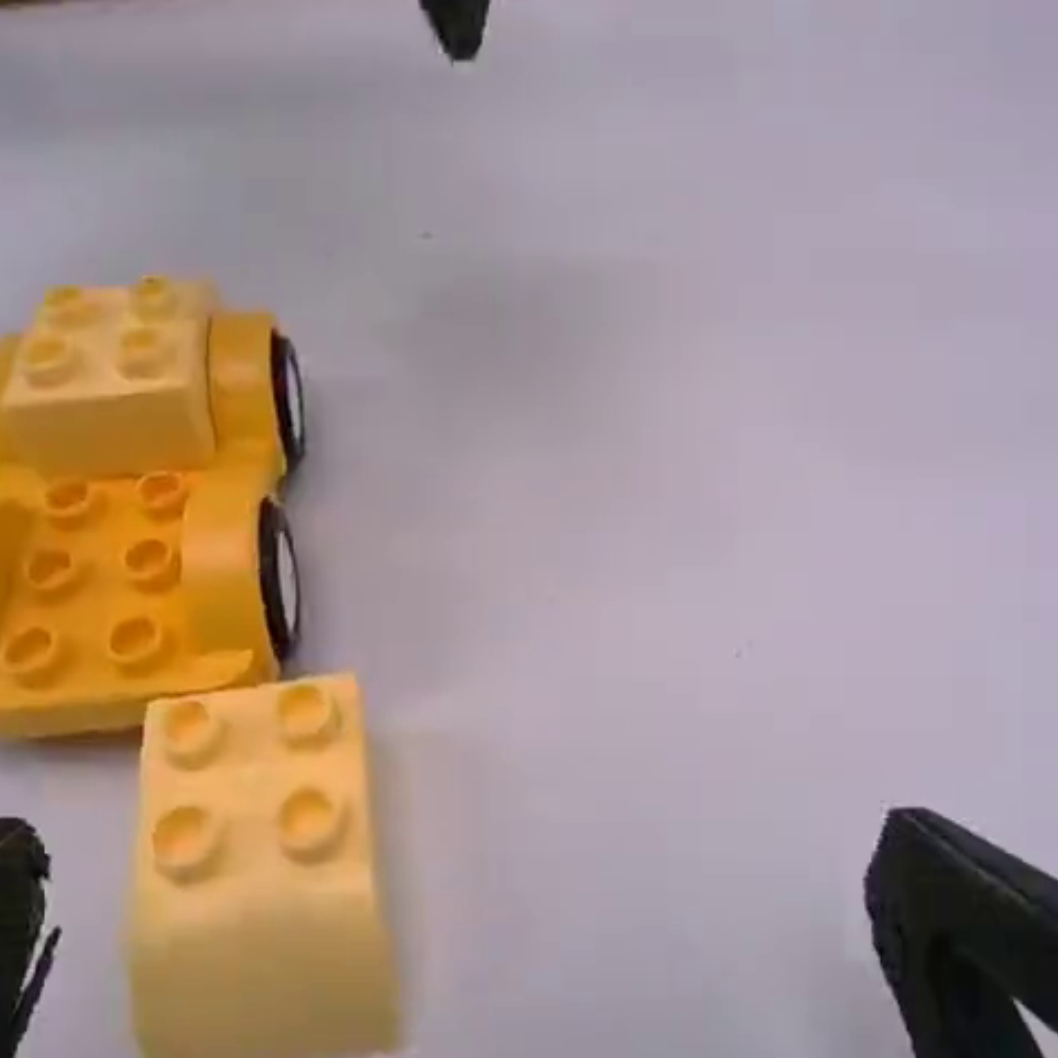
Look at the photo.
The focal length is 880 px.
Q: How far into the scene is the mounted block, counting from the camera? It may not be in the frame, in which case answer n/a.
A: In this image, the depth of the mounted block is roughly 152 mm.
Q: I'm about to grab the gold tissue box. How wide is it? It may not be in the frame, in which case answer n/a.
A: n/a
